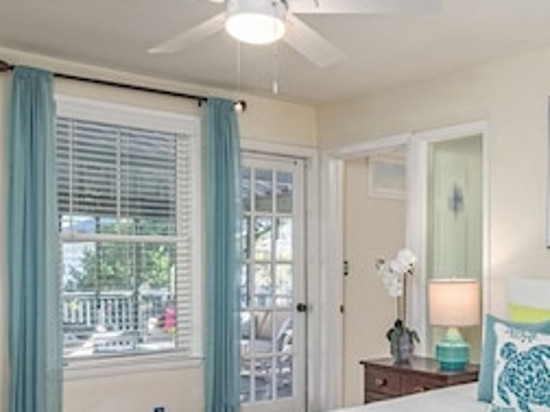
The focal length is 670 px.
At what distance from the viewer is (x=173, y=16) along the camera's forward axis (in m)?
3.57

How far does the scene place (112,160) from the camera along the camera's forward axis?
453cm

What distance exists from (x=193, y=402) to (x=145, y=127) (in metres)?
1.93

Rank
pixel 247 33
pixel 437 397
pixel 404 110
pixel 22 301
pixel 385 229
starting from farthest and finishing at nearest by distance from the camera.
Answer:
pixel 385 229 → pixel 404 110 → pixel 22 301 → pixel 437 397 → pixel 247 33

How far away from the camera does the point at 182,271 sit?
474 cm

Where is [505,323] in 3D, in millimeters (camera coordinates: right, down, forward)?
(1052, 540, 2960)

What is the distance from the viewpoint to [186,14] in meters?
3.55

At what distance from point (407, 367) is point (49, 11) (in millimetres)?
2780

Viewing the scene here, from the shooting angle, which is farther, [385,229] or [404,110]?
[385,229]

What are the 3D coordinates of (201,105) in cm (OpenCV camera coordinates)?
(-50, -68, 483)

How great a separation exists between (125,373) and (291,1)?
2865mm

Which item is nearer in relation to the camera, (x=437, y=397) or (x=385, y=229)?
(x=437, y=397)

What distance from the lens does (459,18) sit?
347 cm

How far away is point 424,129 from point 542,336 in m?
2.17

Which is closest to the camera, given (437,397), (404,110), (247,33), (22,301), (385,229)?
(247,33)

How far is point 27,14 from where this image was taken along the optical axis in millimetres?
3587

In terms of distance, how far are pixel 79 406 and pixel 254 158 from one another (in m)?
2.21

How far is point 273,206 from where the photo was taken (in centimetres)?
531

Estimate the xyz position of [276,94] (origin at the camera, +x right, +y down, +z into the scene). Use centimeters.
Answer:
(2, -81, 515)

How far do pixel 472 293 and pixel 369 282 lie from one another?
1.50 meters

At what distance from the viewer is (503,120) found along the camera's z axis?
405 cm

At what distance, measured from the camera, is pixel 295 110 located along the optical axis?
17.7 ft

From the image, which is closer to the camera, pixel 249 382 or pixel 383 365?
pixel 383 365
